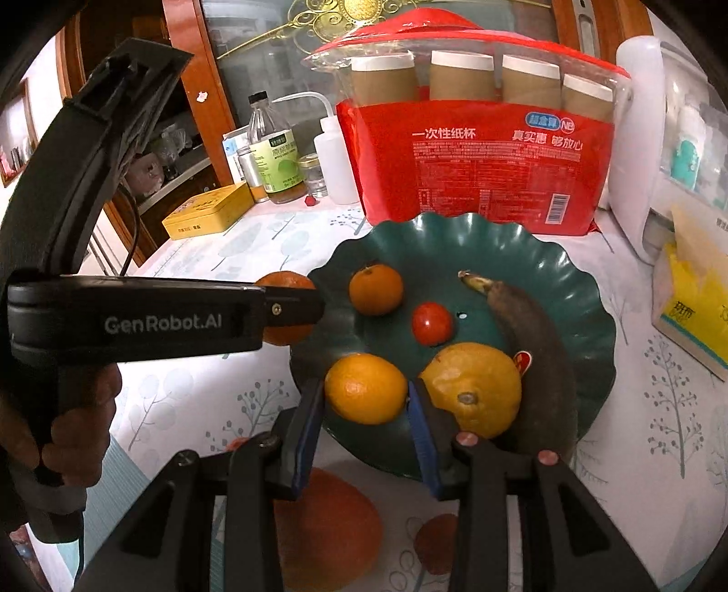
Hauling the yellow lemon-like fruit at [476, 387] over to the smaller yellow-orange citrus at [366, 389], which side of the yellow lemon-like fruit at [476, 387] is the leading side, right or left?
Answer: left
If a lamp at the camera lit two equally pale objects, which would get less light, the red tomato at [432, 323] or the yellow lemon-like fruit at [476, 387]?
Answer: the red tomato
Going straight to the smaller yellow-orange citrus at [366, 389] from the dark banana at [532, 345], does the wrist move toward the image's left or right side?
Answer: left
In a depth map coloured red for near and blue for far, would the red tomato at [432, 323] be bluer than the smaller yellow-orange citrus at [366, 389]?
Answer: yes
A rope from the camera is just long enough to reach the small mandarin at [376, 290]. Would it reach the yellow lemon-like fruit at [476, 387] too?
Answer: yes
Suppose a robot must pull the yellow lemon-like fruit at [476, 387], not push it, so it lines up with the image centre. Which side of the yellow lemon-like fruit at [476, 387] should the gripper hold, left or right?
Answer: left
